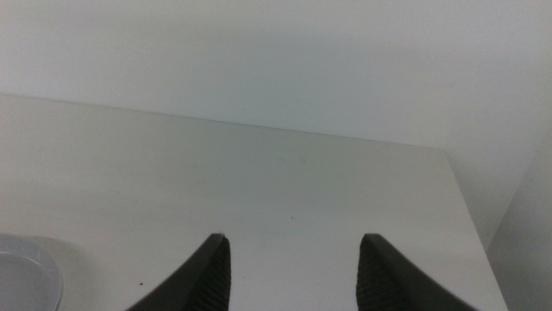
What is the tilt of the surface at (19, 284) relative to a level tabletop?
Around 1 deg.
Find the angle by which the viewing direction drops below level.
Around 36 deg.
